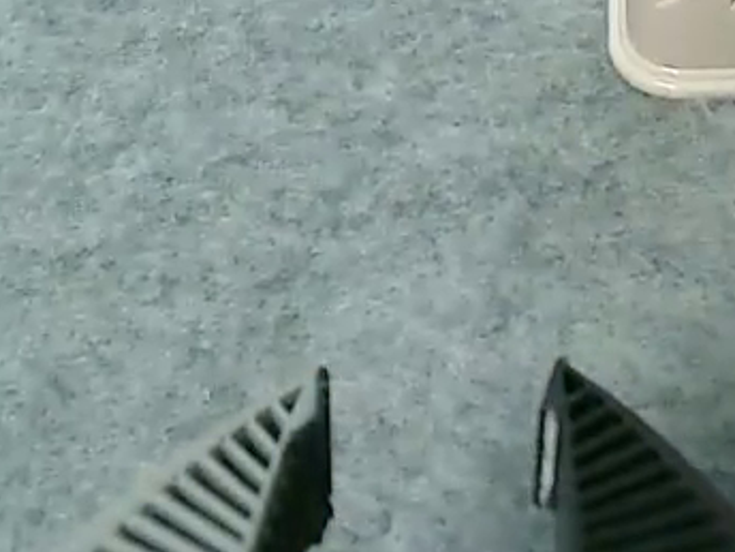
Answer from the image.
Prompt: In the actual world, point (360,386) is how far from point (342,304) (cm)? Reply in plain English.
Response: The estimated distance from point (342,304) to point (360,386) is 1.9 cm.

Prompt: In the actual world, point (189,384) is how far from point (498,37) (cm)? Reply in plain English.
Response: The estimated distance from point (498,37) to point (189,384) is 10.8 cm.

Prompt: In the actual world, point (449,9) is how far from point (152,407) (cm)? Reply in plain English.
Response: The estimated distance from point (152,407) to point (449,9) is 11.8 cm.

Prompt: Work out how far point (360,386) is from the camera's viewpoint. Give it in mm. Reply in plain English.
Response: In this image, the depth of point (360,386) is roughly 195 mm.

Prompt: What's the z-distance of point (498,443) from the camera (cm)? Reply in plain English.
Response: Point (498,443) lies at roughly 18.7 cm from the camera.

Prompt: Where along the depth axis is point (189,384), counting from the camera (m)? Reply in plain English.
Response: The depth of point (189,384) is 0.199 m.

